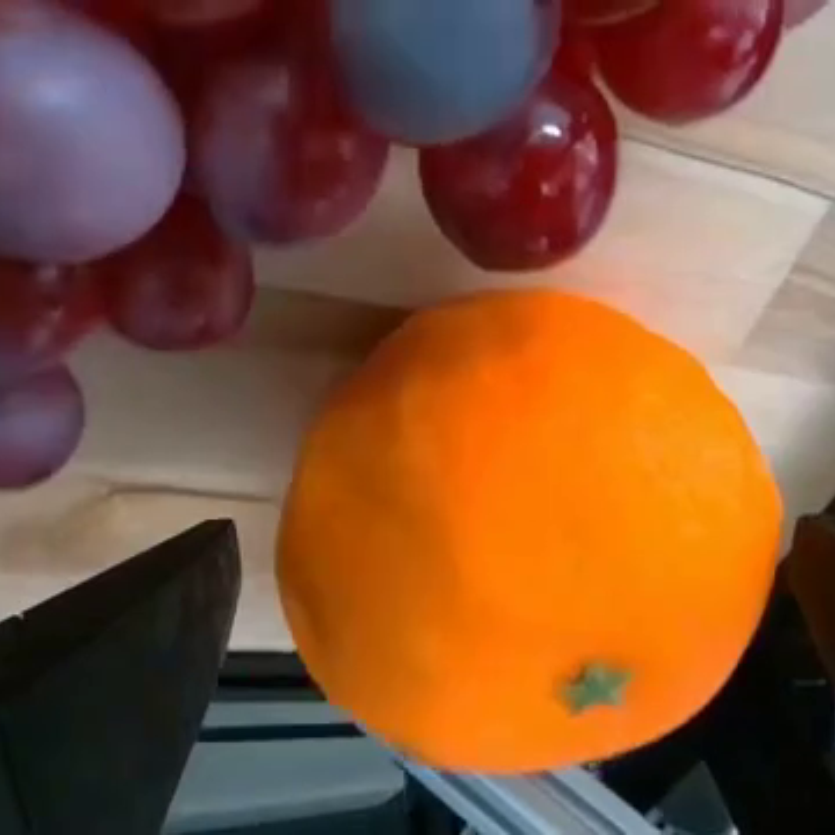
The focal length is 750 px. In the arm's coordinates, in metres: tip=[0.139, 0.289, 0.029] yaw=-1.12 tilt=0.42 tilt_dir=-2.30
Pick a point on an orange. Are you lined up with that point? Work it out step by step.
Orange: at (527, 523)
Spot straight below the gripper: (528, 542)
Gap right in the image ≈ -0.003 m
Gap up in the image ≈ 0.014 m
Image right, in the arm's axes = (cos(yaw), sin(yaw)) = (cos(-1.12), sin(-1.12)) = (0.436, -0.900)
Image up, in the arm's axes = (-sin(yaw), cos(yaw)) = (0.900, 0.436)
Move = gap right × image right + gap up × image up = -0.003 × (0.436, -0.900) + 0.014 × (0.900, 0.436) = (0.011, 0.009) m
Target = tip + move = (0.139, 0.289) + (0.011, 0.009) = (0.150, 0.298) m
Length of the move = √(0.011² + 0.009²) = 0.014 m
Lined up (within 0.02 m)? 0.014 < 0.02, so yes
